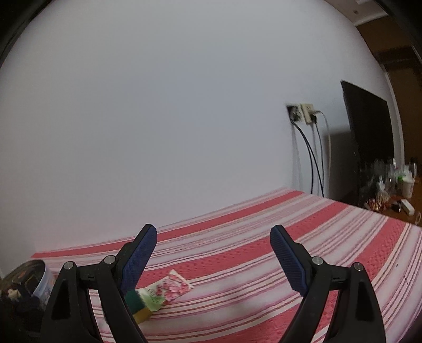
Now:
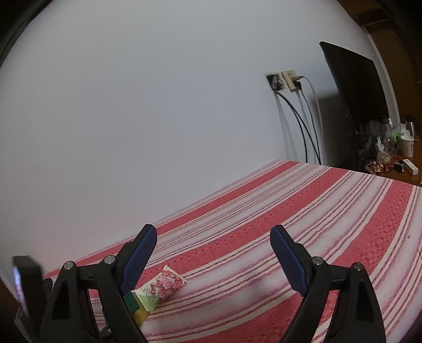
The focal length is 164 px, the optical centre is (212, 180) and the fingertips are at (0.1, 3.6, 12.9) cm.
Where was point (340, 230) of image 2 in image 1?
[337, 255]
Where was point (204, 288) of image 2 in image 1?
[210, 295]
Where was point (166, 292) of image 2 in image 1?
[172, 295]
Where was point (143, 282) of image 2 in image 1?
[146, 283]
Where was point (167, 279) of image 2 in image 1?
[173, 283]
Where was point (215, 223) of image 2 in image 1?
[222, 238]
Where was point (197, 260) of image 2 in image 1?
[204, 269]
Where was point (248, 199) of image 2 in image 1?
[255, 220]
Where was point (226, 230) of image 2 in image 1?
[233, 245]
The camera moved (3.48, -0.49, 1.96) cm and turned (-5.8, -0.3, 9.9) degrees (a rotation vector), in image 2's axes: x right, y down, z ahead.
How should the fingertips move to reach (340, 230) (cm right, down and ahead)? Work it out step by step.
Same point in image 1: (337, 255)
Lens distortion: too large to triangulate
Depth ≈ 16.0 cm
Right of the camera ≈ 16.9 cm
Down from the camera ≈ 6.6 cm
From the fingertips = (right, down, depth) − fingertips = (16.9, 6.6, 16.0) − (0.1, 3.6, 12.9) = (16.8, 3.0, 3.1) cm
Would the fingertips close on that exact spot? no
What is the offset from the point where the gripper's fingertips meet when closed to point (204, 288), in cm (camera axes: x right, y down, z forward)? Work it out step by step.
Same point in image 1: (210, 295)
Lens distortion: too large to triangulate
Depth ≈ 18.1 cm
Right of the camera ≈ -1.1 cm
Down from the camera ≈ 14.2 cm
From the fingertips = (right, down, depth) − fingertips = (-1.1, 14.2, 18.1) − (0.1, 3.6, 12.9) = (-1.2, 10.6, 5.2) cm
Would the fingertips close on that exact spot? no
